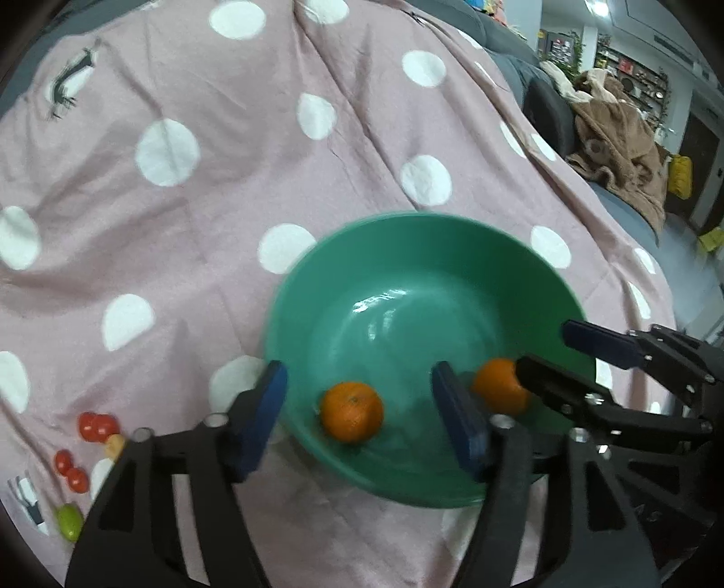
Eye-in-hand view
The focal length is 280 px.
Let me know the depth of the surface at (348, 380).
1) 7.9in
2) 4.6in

1)

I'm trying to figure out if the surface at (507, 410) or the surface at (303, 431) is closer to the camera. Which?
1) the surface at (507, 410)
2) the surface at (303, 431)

2)

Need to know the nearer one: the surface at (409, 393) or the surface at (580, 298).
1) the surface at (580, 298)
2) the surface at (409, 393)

2)

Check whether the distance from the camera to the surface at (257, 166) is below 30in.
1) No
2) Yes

2)

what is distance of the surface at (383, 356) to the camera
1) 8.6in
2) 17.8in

1)

